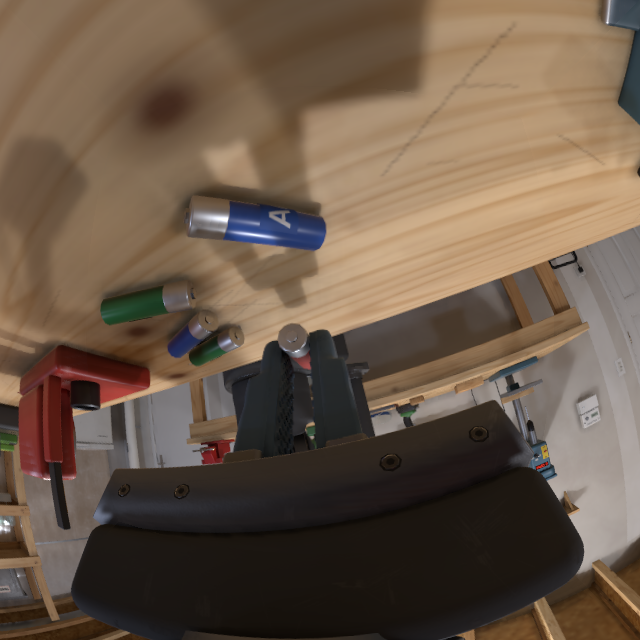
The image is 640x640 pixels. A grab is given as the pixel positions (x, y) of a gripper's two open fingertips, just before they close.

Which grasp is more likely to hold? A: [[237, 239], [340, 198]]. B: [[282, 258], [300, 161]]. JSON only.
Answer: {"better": "B", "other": "slips"}

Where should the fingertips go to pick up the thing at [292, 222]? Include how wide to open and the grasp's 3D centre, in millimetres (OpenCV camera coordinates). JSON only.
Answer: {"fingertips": [[242, 243], [272, 177]], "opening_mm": 34, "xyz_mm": [-23, -37, 99]}

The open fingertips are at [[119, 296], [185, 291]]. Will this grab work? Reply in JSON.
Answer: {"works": false, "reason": "too_narrow"}

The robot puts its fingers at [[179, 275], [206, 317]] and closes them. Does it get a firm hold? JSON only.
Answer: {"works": false, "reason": "blocked"}

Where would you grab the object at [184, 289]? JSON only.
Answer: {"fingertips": [[117, 267], [158, 318]]}

